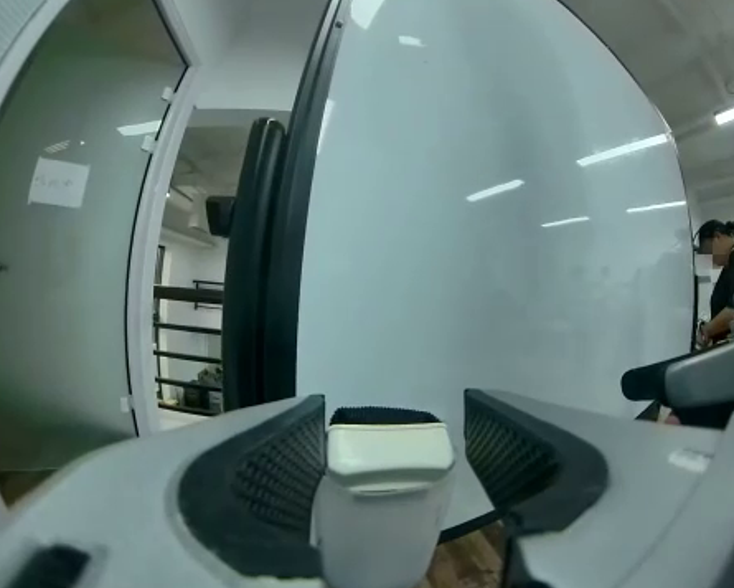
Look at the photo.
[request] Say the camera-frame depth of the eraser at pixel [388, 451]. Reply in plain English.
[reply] 9.1 cm.
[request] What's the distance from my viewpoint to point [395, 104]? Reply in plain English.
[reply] Depth: 15.0 cm.
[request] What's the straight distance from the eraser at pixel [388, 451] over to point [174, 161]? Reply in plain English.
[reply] About 179.6 cm apart.
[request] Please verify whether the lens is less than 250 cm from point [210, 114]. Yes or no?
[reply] yes
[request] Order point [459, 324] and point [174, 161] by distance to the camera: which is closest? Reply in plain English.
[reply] Point [459, 324] is closest.
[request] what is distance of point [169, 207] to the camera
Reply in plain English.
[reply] 349.8 cm from the camera.
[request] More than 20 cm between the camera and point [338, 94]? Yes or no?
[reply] no
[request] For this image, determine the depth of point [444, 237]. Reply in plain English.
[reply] Point [444, 237] sits about 16.3 cm away.
